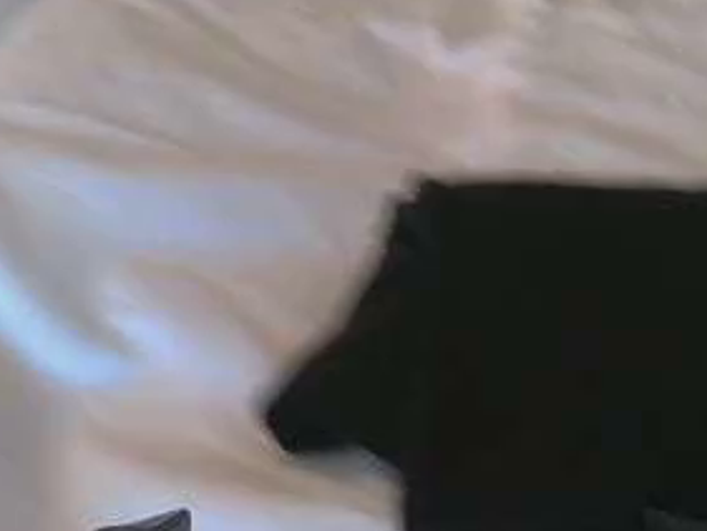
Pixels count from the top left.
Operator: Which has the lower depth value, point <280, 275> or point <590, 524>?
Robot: Point <590, 524> is nearer the lens.
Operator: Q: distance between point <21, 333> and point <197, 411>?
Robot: It's about 6 centimetres.
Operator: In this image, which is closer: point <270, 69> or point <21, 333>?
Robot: Point <21, 333>, by the look of it.
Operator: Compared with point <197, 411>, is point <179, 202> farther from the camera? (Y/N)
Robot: Y
